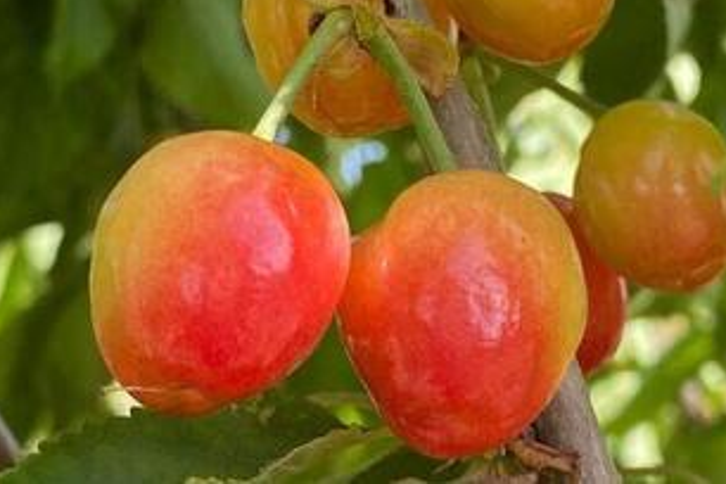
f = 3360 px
Tell me how wide the ripening cherry seen at (463, 311) is.
19 mm
Give the depth of the ripening cherry seen at (463, 311) relative to the camera.
269 mm
